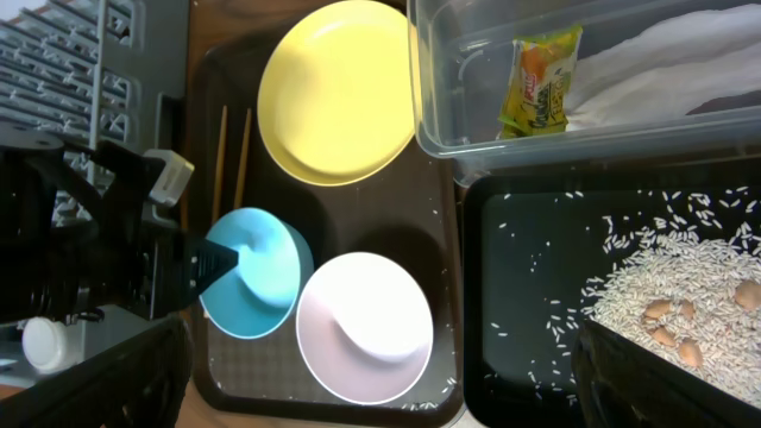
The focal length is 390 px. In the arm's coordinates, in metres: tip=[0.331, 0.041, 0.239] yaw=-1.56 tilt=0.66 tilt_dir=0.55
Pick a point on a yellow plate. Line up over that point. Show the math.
Yellow plate: pixel (334, 107)
Going straight down, the gripper lands at: (486, 290)
Error right in the picture ≈ -0.143 m
Error up in the picture ≈ 0.177 m
Picture right, in the arm's axes = (cos(yaw), sin(yaw)) = (cos(-1.56), sin(-1.56)) = (0.011, -1.000)
Picture up, in the arm's axes = (-sin(yaw), cos(yaw)) = (1.000, 0.011)
Move = error right · picture right + error up · picture up = -0.143 · (0.011, -1.000) + 0.177 · (1.000, 0.011) = (0.175, 0.145) m
Goal = tip + move = (0.331, 0.041) + (0.175, 0.145) = (0.506, 0.186) m
Length of the move = √(0.175² + 0.145²) = 0.227 m
Already lined up (within 0.02 m)? 0.227 ≥ 0.02, so no
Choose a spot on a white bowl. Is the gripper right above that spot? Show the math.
White bowl: pixel (363, 315)
Going straight down, the gripper lands at: (486, 290)
Error right in the picture ≈ -0.110 m
Error up in the picture ≈ -0.027 m
Picture right, in the arm's axes = (cos(yaw), sin(yaw)) = (cos(-1.56), sin(-1.56)) = (0.011, -1.000)
Picture up, in the arm's axes = (-sin(yaw), cos(yaw)) = (1.000, 0.011)
Move = error right · picture right + error up · picture up = -0.110 · (0.011, -1.000) + (-0.027) · (1.000, 0.011) = (-0.028, 0.110) m
Goal = tip + move = (0.331, 0.041) + (-0.028, 0.110) = (0.303, 0.151) m
Length of the move = √((-0.028)² + 0.110²) = 0.114 m
Lined up (within 0.02 m)? 0.114 ≥ 0.02, so no
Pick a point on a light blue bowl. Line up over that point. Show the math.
Light blue bowl: pixel (250, 299)
Going straight down, the gripper lands at: (486, 290)
Error right in the picture ≈ -0.236 m
Error up in the picture ≈ -0.017 m
Picture right, in the arm's axes = (cos(yaw), sin(yaw)) = (cos(-1.56), sin(-1.56)) = (0.011, -1.000)
Picture up, in the arm's axes = (-sin(yaw), cos(yaw)) = (1.000, 0.011)
Move = error right · picture right + error up · picture up = -0.236 · (0.011, -1.000) + (-0.017) · (1.000, 0.011) = (-0.020, 0.236) m
Goal = tip + move = (0.331, 0.041) + (-0.020, 0.236) = (0.311, 0.277) m
Length of the move = √((-0.020)² + 0.236²) = 0.237 m
Already lined up (within 0.02 m)? 0.237 ≥ 0.02, so no
